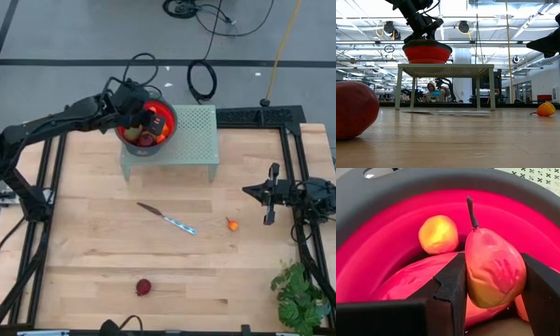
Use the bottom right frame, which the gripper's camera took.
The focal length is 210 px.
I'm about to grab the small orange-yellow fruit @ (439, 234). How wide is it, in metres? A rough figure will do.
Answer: 0.03
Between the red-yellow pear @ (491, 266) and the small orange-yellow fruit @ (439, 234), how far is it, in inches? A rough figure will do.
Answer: 3
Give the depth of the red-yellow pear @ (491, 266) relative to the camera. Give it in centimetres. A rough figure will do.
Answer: 8
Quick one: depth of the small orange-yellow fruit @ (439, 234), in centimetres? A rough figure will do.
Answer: 14
